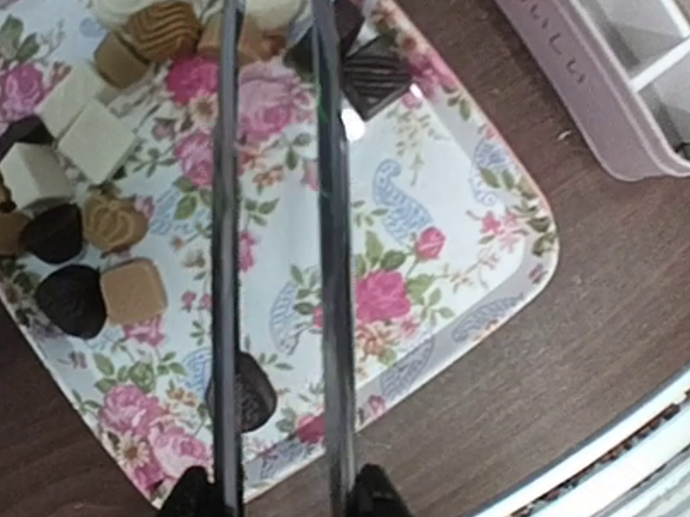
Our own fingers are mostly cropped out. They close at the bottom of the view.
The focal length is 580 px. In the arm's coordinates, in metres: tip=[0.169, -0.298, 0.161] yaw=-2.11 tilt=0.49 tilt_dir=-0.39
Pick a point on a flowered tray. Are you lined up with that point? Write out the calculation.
Flowered tray: pixel (453, 224)
Where the gripper would land: (307, 340)
Gap right in the picture ≈ 0.061 m
Gap up in the picture ≈ 0.049 m
Picture right, in the arm's axes = (cos(yaw), sin(yaw)) = (cos(-2.11), sin(-2.11)) = (-0.513, -0.858)
Picture up, in the arm's axes = (-sin(yaw), cos(yaw)) = (0.858, -0.513)
Move = gap right · picture right + gap up · picture up = 0.061 · (-0.513, -0.858) + 0.049 · (0.858, -0.513) = (0.011, -0.077) m
Goal = tip + move = (0.169, -0.298) + (0.011, -0.077) = (0.180, -0.375) m
Distance to move = √(0.011² + (-0.077)²) = 0.078 m
Lined up (within 0.02 m)? 0.078 ≥ 0.02, so no
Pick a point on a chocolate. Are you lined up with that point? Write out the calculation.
Chocolate: pixel (69, 296)
Where the gripper would land: (307, 340)
Gap right in the picture ≈ -0.100 m
Gap up in the picture ≈ 0.017 m
Picture right, in the arm's axes = (cos(yaw), sin(yaw)) = (cos(-2.11), sin(-2.11)) = (-0.513, -0.858)
Picture up, in the arm's axes = (-sin(yaw), cos(yaw)) = (0.858, -0.513)
Move = gap right · picture right + gap up · picture up = -0.100 · (-0.513, -0.858) + 0.017 · (0.858, -0.513) = (0.066, 0.077) m
Goal = tip + move = (0.169, -0.298) + (0.066, 0.077) = (0.235, -0.221) m
Distance to move = √(0.066² + 0.077²) = 0.101 m
Lined up (within 0.02 m)? 0.101 ≥ 0.02, so no
